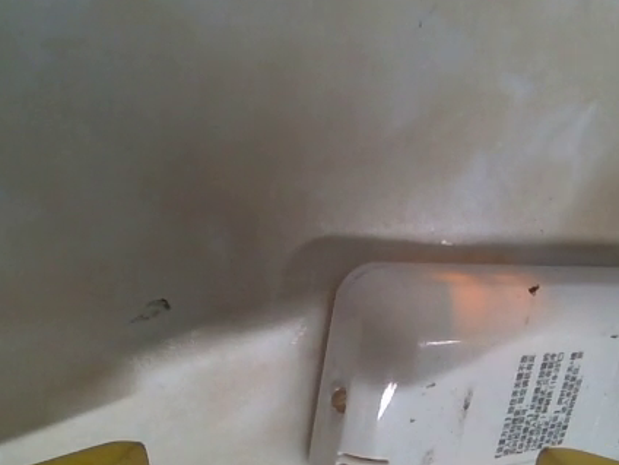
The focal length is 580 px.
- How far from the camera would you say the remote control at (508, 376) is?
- about 4.6 inches
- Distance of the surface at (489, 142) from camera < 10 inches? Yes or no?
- yes
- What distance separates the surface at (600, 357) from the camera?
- about 5.0 inches
